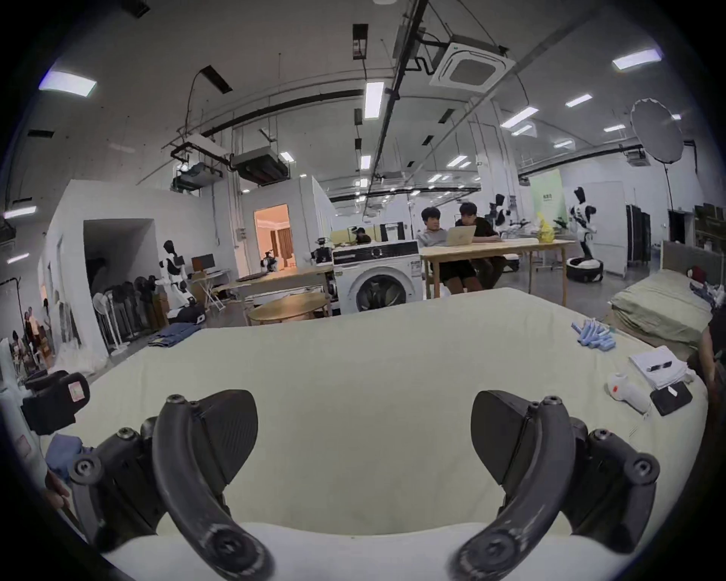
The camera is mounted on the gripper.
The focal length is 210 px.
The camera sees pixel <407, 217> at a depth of 25.3 ft.
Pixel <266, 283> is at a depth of 4.8 ft.
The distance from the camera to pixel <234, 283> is 5.0 ft.
